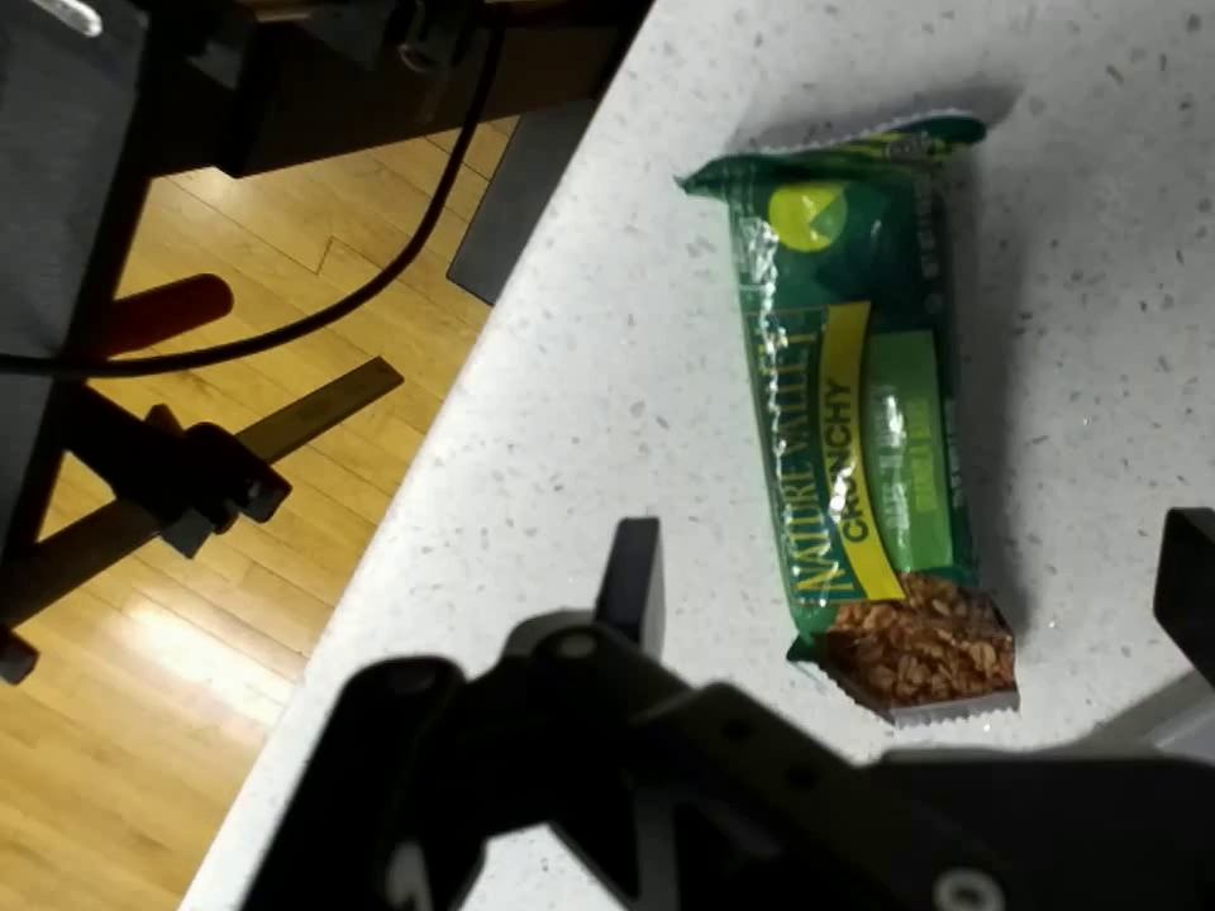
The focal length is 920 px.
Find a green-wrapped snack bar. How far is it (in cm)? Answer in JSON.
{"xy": [838, 223], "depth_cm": 17.4}
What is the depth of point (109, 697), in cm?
157.3
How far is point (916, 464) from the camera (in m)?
0.19
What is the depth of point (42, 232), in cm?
23.8
